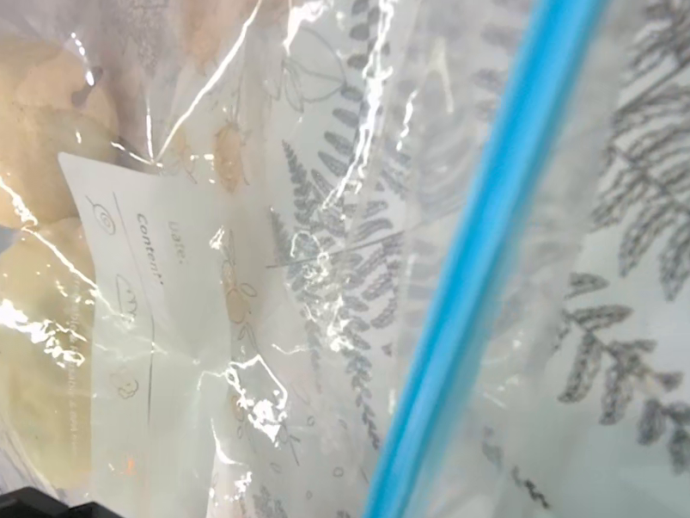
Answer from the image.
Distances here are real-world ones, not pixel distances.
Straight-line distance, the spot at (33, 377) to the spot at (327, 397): 13.3 cm.
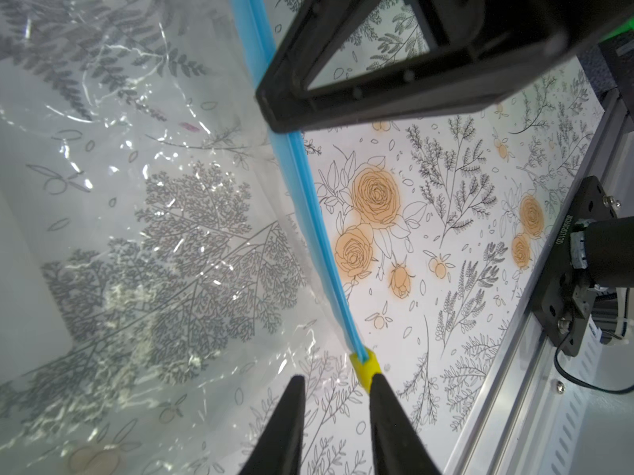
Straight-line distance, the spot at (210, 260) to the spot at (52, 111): 8.4 cm.
